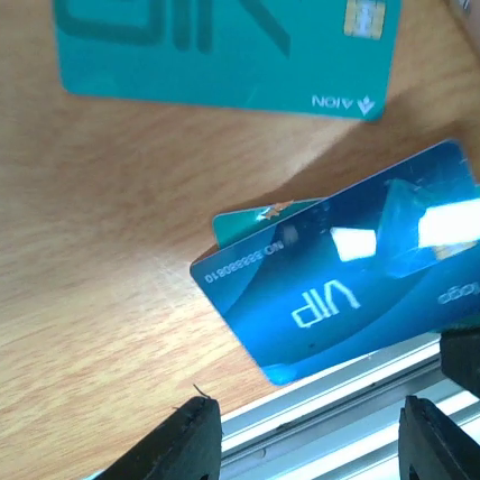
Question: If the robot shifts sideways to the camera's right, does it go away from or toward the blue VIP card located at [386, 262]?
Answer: toward

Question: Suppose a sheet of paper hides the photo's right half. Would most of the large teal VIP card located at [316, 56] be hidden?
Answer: yes

